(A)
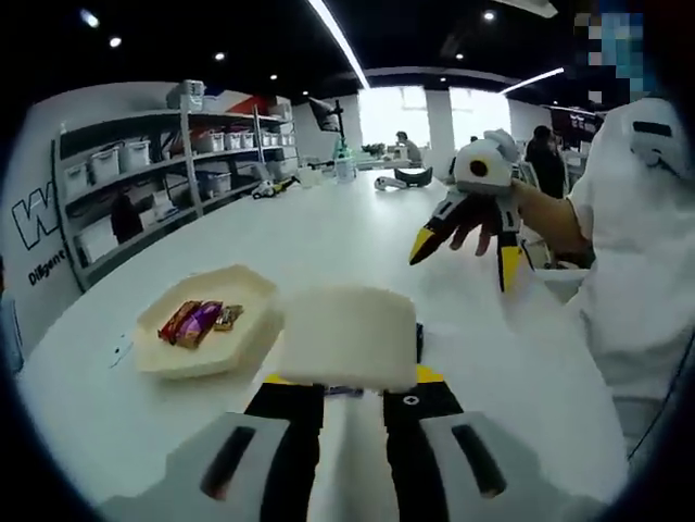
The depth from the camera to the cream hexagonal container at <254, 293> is 28 centimetres.
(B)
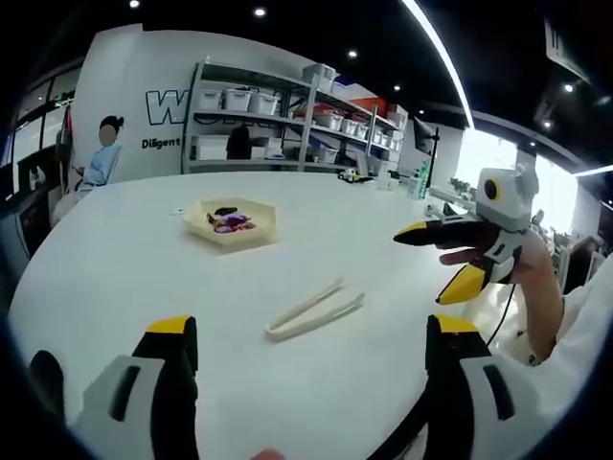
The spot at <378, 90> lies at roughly 352 centimetres from the camera.
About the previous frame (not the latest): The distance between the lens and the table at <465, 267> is 31 centimetres.
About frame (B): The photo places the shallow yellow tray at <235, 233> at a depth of 33 centimetres.
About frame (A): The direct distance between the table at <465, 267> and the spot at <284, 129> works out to 481 centimetres.
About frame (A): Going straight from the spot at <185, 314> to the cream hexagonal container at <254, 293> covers 10 centimetres.
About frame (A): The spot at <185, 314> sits 23 centimetres from the camera.
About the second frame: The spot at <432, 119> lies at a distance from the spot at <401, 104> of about 103 centimetres.
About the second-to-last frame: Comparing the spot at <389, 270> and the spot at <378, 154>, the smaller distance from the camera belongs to the spot at <389, 270>.
